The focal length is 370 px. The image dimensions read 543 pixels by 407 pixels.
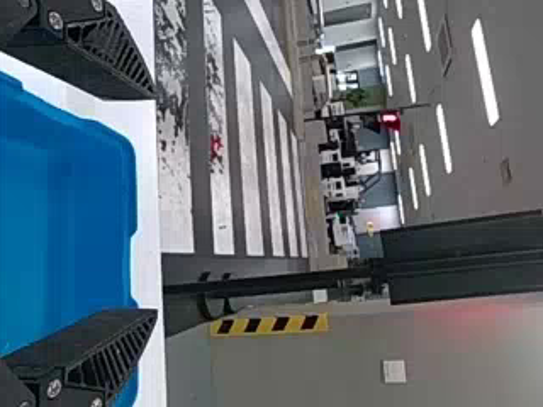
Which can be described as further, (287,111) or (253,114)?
(287,111)

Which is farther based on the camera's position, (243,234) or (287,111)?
(287,111)

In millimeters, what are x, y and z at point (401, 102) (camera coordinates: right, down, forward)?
(2498, -1944, 6934)

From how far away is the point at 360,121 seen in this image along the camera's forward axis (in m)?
7.208

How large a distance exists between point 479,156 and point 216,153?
3.281 metres

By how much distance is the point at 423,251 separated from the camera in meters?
1.575

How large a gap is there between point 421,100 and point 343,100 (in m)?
1.571

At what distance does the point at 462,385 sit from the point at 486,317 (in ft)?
1.322

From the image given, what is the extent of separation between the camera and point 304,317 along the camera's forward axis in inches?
92.38

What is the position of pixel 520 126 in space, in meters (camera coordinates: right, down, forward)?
(2.340, -0.728, 3.322)

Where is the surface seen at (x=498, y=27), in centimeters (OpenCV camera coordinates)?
(234.0, -181.8, 364.6)

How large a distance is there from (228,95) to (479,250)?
2.666 metres

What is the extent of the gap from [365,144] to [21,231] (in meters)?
7.342

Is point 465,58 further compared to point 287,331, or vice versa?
point 465,58

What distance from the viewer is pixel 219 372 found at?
245.8cm

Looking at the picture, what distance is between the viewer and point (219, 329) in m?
2.502

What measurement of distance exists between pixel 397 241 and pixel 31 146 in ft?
4.879

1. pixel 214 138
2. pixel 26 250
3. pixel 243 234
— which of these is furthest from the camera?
pixel 243 234

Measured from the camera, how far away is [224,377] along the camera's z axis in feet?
8.016

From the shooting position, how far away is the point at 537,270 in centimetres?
144.7

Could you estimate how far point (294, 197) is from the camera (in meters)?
6.194

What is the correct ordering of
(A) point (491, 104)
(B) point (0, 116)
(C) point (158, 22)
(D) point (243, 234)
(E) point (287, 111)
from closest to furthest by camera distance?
(B) point (0, 116), (C) point (158, 22), (D) point (243, 234), (A) point (491, 104), (E) point (287, 111)

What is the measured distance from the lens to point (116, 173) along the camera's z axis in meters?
0.468
